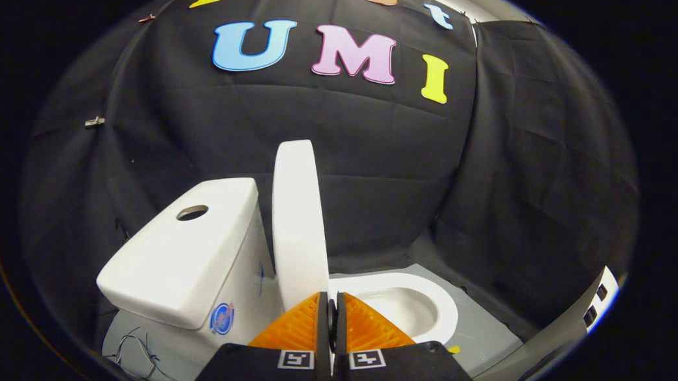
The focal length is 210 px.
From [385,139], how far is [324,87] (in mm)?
345

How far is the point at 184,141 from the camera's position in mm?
608

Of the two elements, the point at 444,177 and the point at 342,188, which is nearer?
the point at 342,188

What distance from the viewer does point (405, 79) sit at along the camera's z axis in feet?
2.573

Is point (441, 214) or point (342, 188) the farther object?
point (441, 214)

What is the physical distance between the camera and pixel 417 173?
0.977 metres

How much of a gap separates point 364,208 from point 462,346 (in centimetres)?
84.0

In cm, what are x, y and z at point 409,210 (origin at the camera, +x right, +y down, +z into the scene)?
(36.3, 11.3, 105.5)

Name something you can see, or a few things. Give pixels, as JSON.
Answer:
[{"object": "grey floor mat", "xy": [487, 338]}, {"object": "tank", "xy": [184, 257]}, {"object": "open bowl", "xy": [425, 303]}]

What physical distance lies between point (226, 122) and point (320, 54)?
45.2 cm

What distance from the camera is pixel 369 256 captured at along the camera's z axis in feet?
3.579

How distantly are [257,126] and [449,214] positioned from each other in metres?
1.104

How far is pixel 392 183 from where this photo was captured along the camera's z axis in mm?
950

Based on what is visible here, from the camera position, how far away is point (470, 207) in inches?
39.83

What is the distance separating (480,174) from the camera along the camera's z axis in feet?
3.159

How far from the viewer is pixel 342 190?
2.905ft

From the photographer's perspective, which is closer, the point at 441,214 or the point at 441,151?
the point at 441,151

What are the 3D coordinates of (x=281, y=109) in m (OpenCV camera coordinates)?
(-0.198, -0.332, 0.685)
